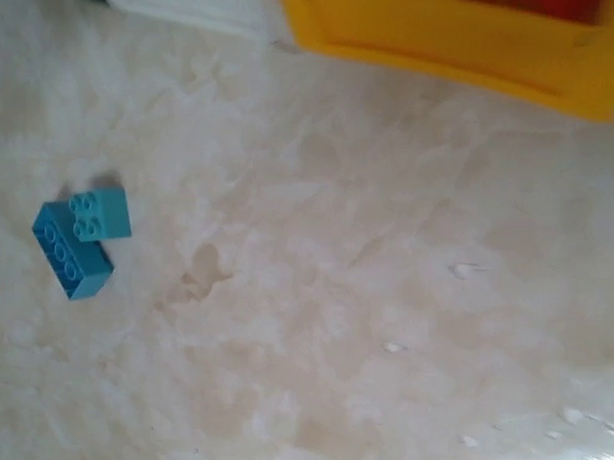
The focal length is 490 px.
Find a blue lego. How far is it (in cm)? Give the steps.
Location: (81, 263)
Endpoints: (48, 203), (96, 292)
Size in the image = sqrt((96 - 48)**2 + (292 - 203)**2) = 101 px
Physical size ~ 6.9 cm
Distance from the camera = focal length * physical size / size in the image = 490 * 6.9 / 101 = 33.5 cm
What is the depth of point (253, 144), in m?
0.254
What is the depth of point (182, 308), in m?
0.311
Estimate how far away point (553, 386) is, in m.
0.196
